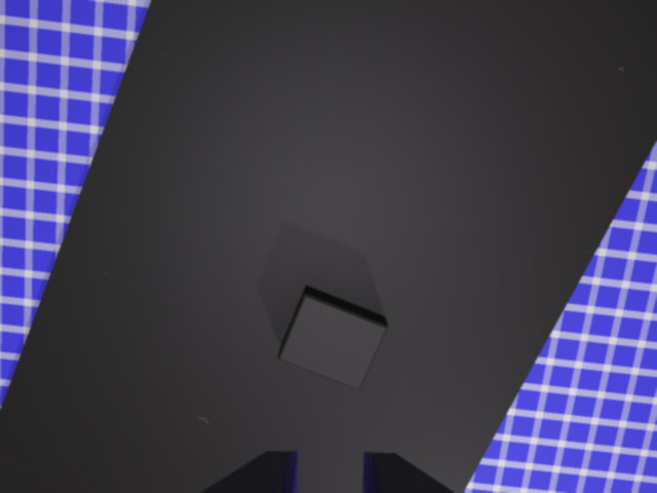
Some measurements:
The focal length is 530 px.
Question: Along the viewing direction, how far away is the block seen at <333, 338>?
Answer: 211 millimeters.

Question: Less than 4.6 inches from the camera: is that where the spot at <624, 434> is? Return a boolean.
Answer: False

